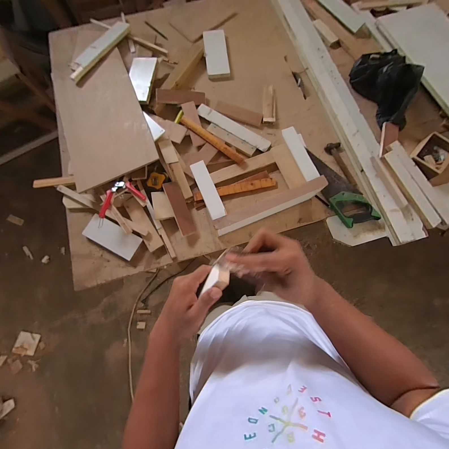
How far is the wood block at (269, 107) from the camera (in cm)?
84.6
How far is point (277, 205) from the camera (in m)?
0.66
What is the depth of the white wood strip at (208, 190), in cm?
63.9
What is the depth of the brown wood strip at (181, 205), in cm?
72.2
